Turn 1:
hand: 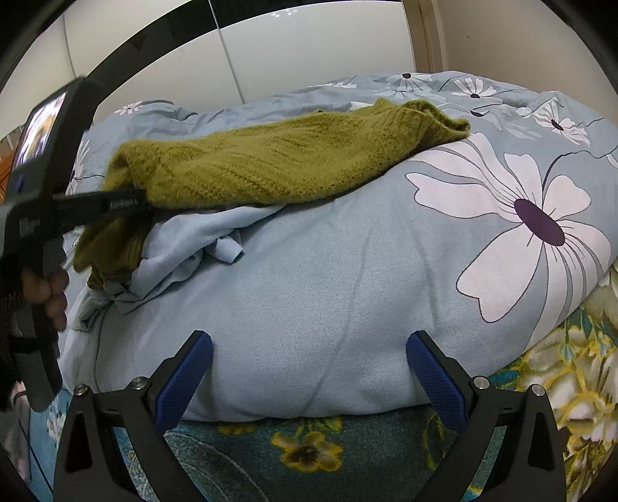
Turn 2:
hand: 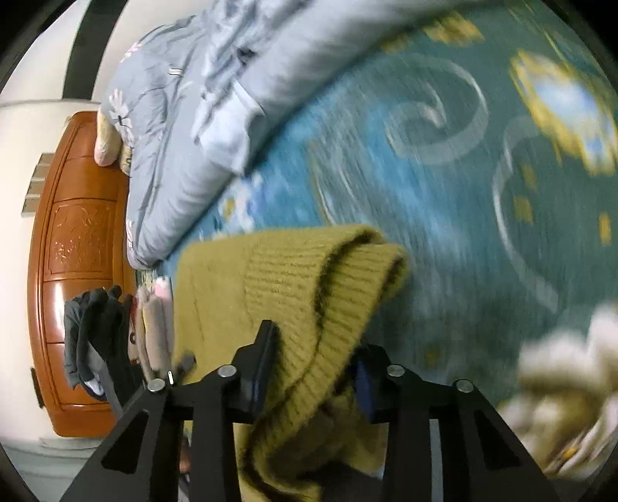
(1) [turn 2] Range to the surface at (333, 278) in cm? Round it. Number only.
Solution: 10
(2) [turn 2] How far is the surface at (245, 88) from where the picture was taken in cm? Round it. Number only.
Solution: 19
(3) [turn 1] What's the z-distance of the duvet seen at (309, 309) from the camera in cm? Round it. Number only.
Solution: 12
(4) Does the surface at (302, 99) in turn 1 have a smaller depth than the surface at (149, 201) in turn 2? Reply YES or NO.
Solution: NO
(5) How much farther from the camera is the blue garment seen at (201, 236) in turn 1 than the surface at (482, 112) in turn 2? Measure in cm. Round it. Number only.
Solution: 7
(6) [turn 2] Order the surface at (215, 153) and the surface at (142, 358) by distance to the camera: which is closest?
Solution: surface at (215, 153)
